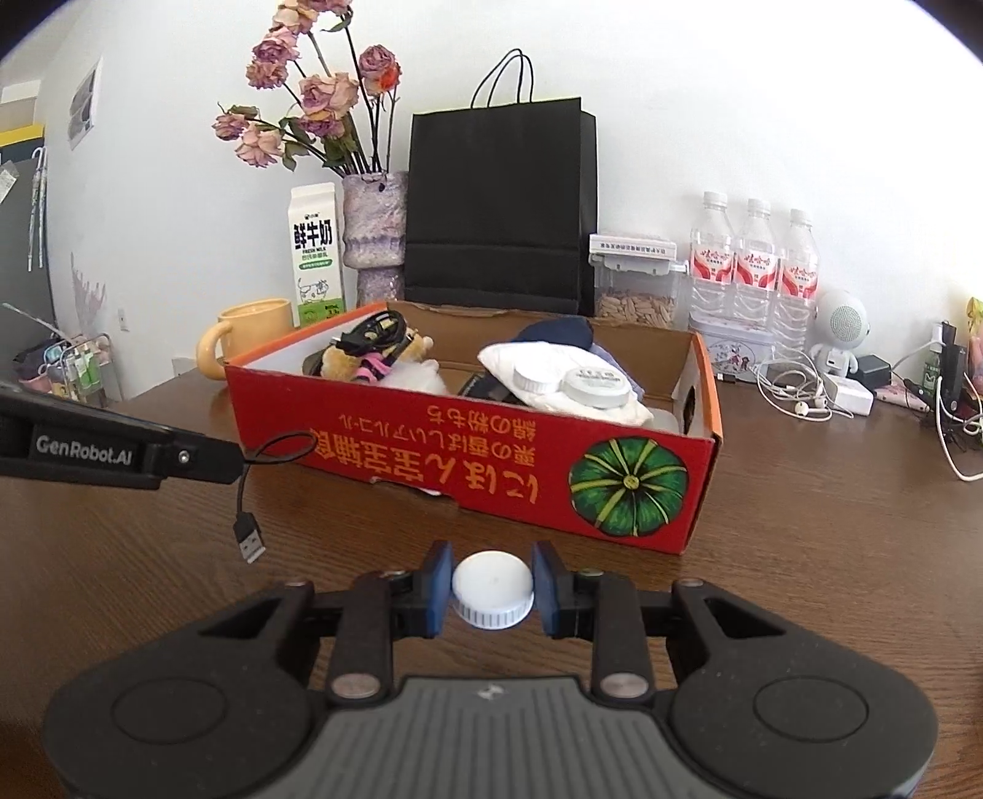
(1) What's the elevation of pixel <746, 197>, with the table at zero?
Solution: 228 millimetres
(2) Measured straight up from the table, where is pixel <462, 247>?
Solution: 120 millimetres
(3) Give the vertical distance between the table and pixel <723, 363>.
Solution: 18 millimetres
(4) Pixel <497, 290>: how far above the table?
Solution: 64 millimetres
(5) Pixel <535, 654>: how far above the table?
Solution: 0 millimetres
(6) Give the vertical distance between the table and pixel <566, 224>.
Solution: 156 millimetres
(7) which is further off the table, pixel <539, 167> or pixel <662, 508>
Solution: pixel <539, 167>
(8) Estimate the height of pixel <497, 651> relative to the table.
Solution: 0 millimetres
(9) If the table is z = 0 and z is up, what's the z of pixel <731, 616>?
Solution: 94 millimetres
